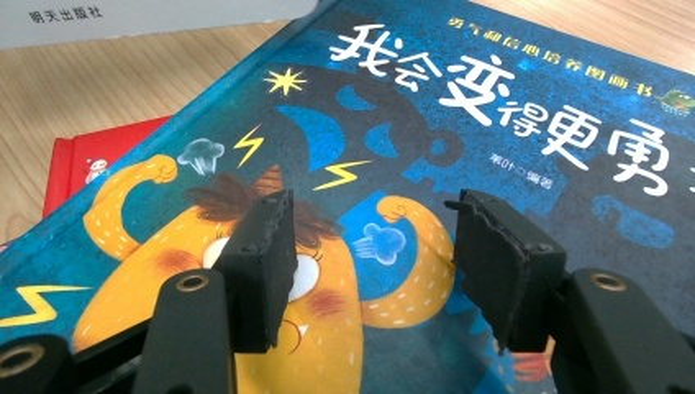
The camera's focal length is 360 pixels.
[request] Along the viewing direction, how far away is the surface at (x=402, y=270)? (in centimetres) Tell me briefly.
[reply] Relative to the camera, the surface at (x=402, y=270) sits at a depth of 10.7 cm.
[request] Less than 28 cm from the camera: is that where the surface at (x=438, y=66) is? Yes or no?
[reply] yes
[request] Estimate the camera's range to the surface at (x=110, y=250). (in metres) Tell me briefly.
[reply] Seen from the camera, the surface at (x=110, y=250) lies at a depth of 0.110 m.
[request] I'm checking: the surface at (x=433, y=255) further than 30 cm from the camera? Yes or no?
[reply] no
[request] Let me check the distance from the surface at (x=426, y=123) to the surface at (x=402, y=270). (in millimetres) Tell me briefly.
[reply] The surface at (x=402, y=270) lies at a distance from the surface at (x=426, y=123) of about 60 mm.
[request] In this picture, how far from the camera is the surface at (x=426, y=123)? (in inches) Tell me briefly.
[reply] From the viewpoint of this photo, the surface at (x=426, y=123) is 5.4 in away.
